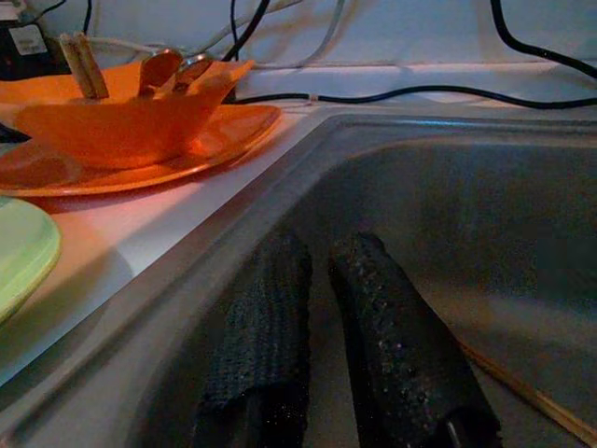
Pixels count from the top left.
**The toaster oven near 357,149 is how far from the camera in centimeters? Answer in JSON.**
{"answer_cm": null}

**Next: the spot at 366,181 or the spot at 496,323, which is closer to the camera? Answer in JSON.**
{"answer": "spot at 366,181"}

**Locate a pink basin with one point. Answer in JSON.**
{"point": null}

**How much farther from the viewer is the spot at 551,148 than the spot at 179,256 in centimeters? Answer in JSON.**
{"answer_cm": 10.3}

